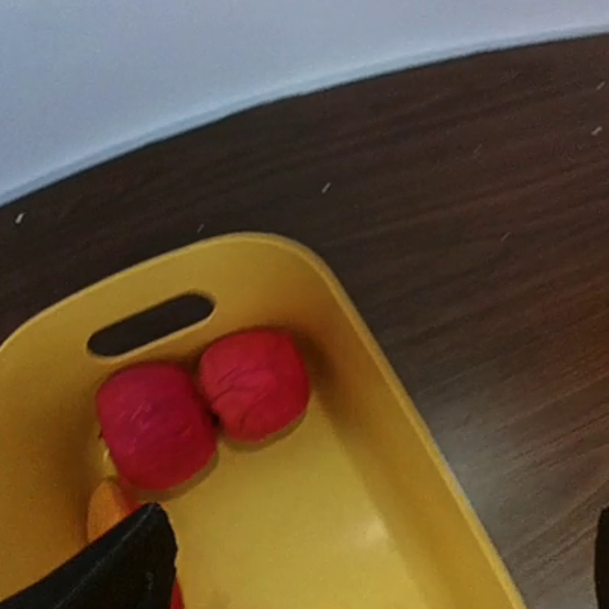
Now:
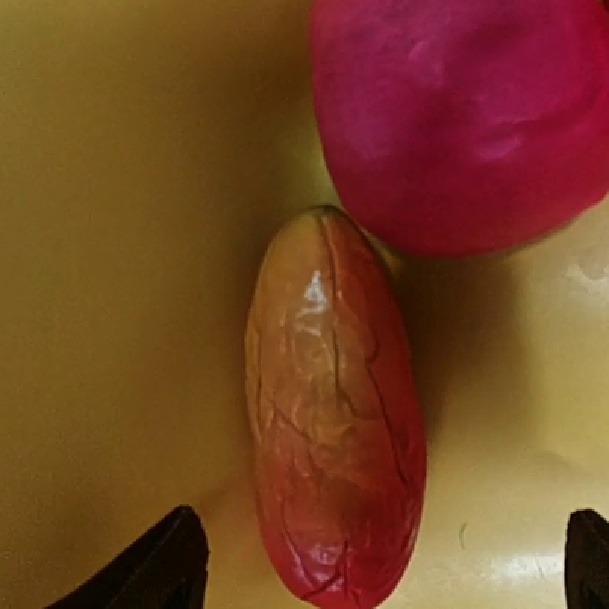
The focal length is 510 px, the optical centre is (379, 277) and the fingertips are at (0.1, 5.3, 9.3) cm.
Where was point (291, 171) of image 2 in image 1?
[90, 466]
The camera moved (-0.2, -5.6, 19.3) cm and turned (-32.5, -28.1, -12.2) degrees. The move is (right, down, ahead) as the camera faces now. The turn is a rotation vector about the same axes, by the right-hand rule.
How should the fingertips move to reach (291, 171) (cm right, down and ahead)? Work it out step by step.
In image 1: (90, 466)
Lens distortion: too large to triangulate
Estimated depth ≈ 15.1 cm
Right of the camera = (x - centre x) * depth / focal length = (291 - 379) * 15.1 / 510 = -2.6 cm
Down from the camera = (y - centre y) * depth / focal length = (171 - 277) * 15.1 / 510 = -3.1 cm
From the fingertips = (right, down, depth) - fingertips = (-2.6, -3.1, 15.1) - (0.1, 5.3, 9.3) = (-2.7, -8.4, 5.8) cm
Is that point where the fingertips would close? no
